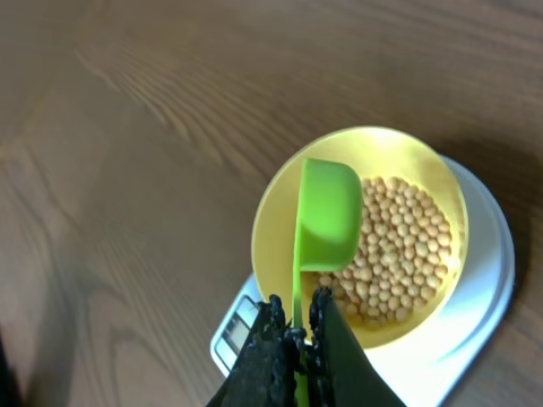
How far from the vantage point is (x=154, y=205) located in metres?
0.430

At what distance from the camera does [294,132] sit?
34.5 cm

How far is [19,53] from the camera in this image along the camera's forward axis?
2.348 feet

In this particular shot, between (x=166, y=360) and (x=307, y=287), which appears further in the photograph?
(x=166, y=360)

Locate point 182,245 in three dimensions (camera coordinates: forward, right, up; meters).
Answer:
(0.381, -0.090, -0.043)

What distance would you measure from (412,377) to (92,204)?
45.4 centimetres

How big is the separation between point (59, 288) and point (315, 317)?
49.6 cm

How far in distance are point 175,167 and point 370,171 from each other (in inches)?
10.42

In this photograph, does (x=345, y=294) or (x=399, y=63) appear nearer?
(x=345, y=294)

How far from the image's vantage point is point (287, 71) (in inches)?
14.85

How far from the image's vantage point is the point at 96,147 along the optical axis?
0.553 metres

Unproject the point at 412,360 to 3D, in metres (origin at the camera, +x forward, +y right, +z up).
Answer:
(0.198, 0.078, -0.086)

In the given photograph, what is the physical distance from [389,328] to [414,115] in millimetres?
169

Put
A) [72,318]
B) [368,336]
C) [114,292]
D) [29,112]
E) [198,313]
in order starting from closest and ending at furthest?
[368,336] → [198,313] → [114,292] → [72,318] → [29,112]

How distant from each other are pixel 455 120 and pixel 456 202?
12.3 cm

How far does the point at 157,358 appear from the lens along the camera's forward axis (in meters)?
0.350

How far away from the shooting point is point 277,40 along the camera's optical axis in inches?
15.89

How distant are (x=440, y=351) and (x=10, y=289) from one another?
1.980ft

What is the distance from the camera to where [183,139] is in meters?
0.439

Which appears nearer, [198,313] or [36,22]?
[198,313]

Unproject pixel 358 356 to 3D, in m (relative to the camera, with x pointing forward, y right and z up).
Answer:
(0.066, 0.016, -0.028)

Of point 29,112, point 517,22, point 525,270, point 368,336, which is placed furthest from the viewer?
point 29,112

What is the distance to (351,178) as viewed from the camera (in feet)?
0.413
